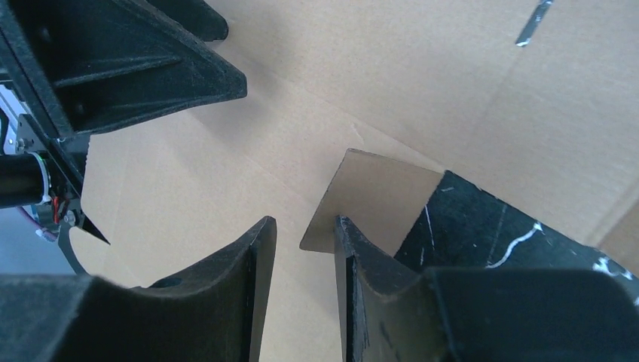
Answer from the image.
Let me know whether the spot at (210, 115) is farther from the camera than 110 millimeters. yes
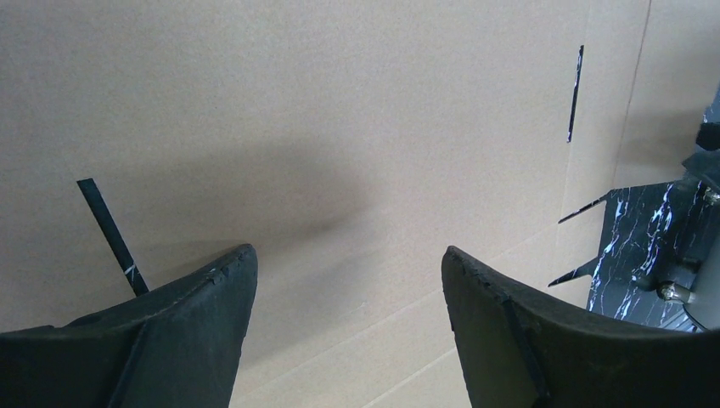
Let me know whether the spot at (72, 195) is farther from the camera than 76 millimeters. yes
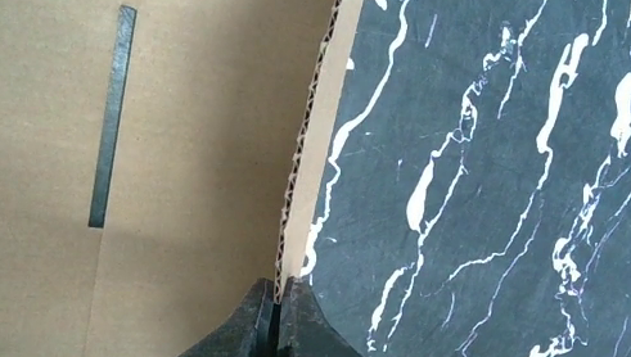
Let me know whether the spot at (195, 117) is farther from the camera than 94 millimeters. yes
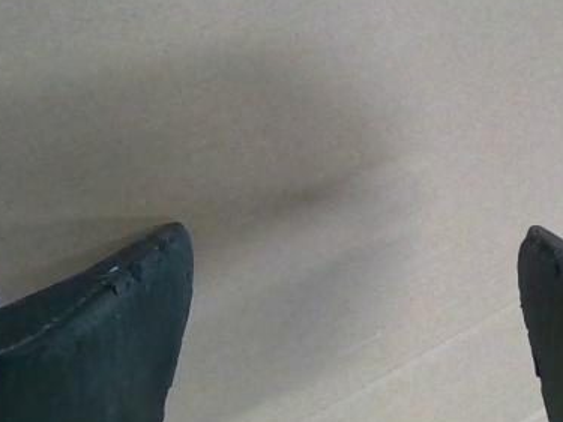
Let me know whether the spot at (42, 262) is farther from the camera than 300 millimeters. no
